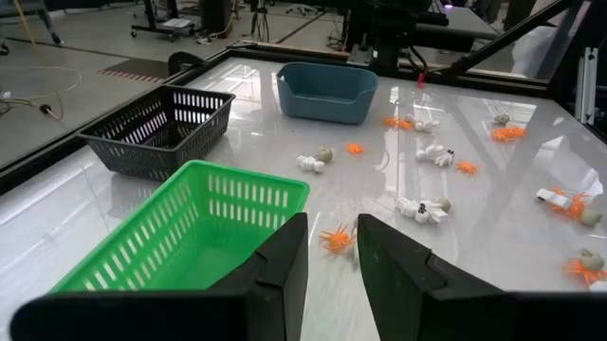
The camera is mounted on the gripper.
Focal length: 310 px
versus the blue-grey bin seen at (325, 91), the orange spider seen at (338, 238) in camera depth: closer
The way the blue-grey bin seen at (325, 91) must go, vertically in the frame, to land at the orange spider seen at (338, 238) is down.
